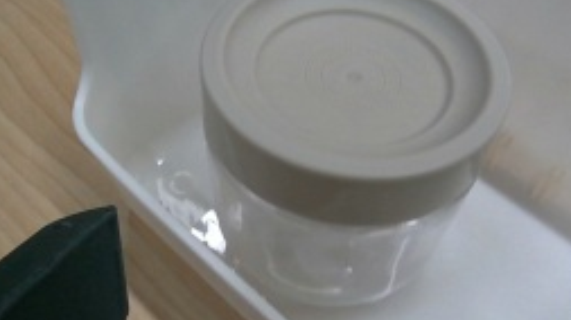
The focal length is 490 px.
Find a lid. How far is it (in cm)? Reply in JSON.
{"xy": [355, 73], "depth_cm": 12.8}
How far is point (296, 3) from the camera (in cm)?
14.0
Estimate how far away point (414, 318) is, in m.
0.180
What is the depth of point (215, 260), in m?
0.134
